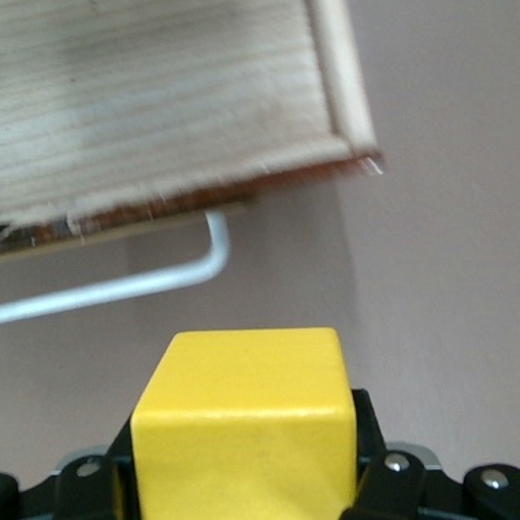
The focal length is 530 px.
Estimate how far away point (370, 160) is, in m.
0.241
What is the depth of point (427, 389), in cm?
40.0
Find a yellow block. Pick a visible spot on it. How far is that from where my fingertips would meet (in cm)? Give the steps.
Where the fingertips would meet: pixel (255, 415), depth: about 16.4 cm
Yellow block: pixel (247, 435), depth: about 11.8 cm
Forward = object depth - fingertip depth = 11.8 - 16.4 = -4.6 cm
Right of the fingertips: about 0.1 cm
Down from the fingertips: about -1.2 cm
Straight-line distance = sqrt(forward^2 + right^2 + down^2) = sqrt((-4.6)^2 + 0.1^2 + (-1.2)^2) = 4.8 cm
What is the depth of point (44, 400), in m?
0.415
